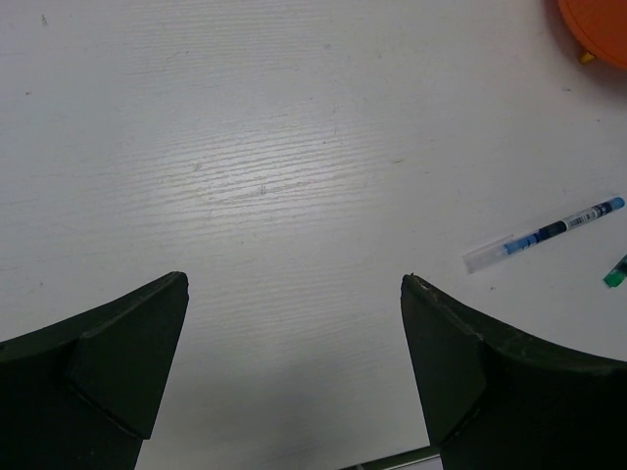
> Looking at this photo, what's the depth of the blue-white pen at (544, 235)? Give it in mm.
291
> Let me know the depth of point (403, 128). Give it in mm.
292
> In terms of depth, which comes first from the camera: point (573, 195) or point (214, 314)?
point (214, 314)
> Please determine how far apart point (573, 195) and the blue-white pen at (544, 235) are. Give it in mm.
48
> quick q: point (615, 317) under 100 millimeters from the cam? Return a boolean.
false
> what is distance of point (131, 207) to the camera
Give it in mm.
262
> Roughly how far is point (265, 195) from point (403, 128) in the actual scene? Give it in mm.
117
